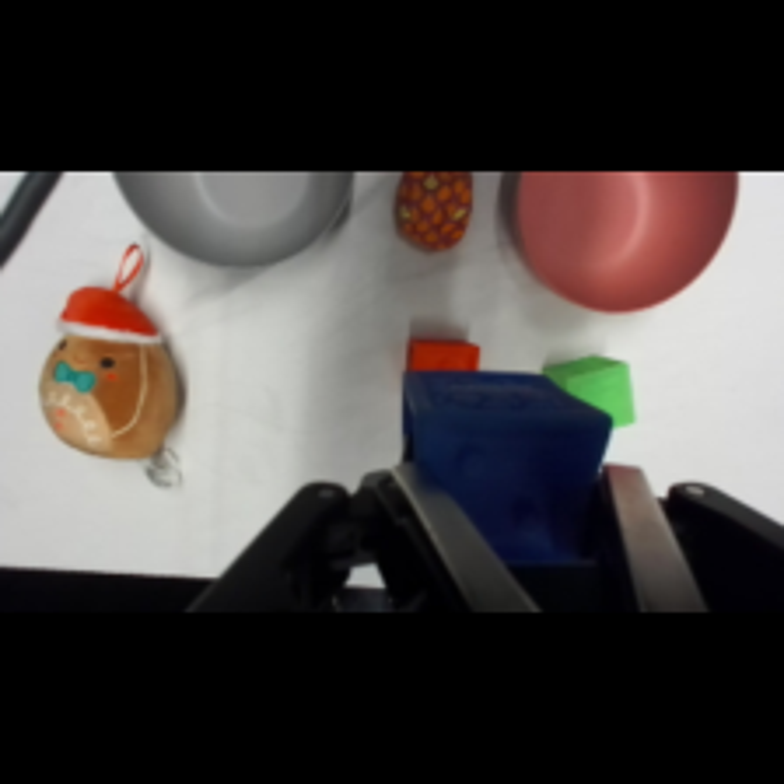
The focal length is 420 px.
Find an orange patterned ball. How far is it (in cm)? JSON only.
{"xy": [432, 208], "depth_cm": 32.5}
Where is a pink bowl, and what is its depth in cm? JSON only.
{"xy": [603, 239], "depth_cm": 38.5}
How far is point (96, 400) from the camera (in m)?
0.312
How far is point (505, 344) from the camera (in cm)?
40.4
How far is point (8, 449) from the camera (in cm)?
39.4
